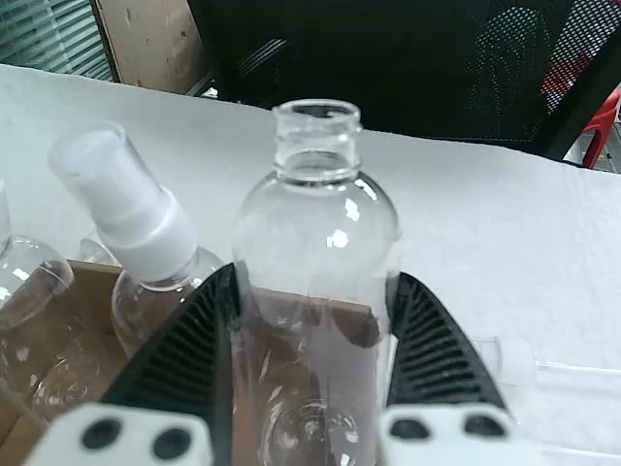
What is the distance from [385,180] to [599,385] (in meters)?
0.20

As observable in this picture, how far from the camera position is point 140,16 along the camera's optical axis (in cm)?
108.2

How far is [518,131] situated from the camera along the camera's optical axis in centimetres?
48.6

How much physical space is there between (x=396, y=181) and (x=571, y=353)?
6.96 inches

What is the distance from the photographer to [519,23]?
1.332ft

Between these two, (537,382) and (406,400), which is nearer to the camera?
(406,400)

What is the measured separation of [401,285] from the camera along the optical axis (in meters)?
0.13

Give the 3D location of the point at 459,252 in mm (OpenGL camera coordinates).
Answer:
(97, -14, -301)

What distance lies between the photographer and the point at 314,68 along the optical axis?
50.8 centimetres

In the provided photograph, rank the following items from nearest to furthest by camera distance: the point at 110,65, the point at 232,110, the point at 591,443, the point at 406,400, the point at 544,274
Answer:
the point at 406,400, the point at 591,443, the point at 544,274, the point at 232,110, the point at 110,65

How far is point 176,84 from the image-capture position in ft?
4.20

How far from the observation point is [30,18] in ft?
2.86

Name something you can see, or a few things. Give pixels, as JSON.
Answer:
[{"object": "uncapped bottle", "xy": [315, 213]}]

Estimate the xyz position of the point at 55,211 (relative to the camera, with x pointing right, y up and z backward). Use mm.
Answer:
(-186, 16, -312)

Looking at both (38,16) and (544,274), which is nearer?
(544,274)

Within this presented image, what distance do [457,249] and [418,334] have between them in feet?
0.69

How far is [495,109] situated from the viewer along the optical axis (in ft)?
1.57

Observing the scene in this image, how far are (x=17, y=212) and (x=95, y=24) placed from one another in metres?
0.91
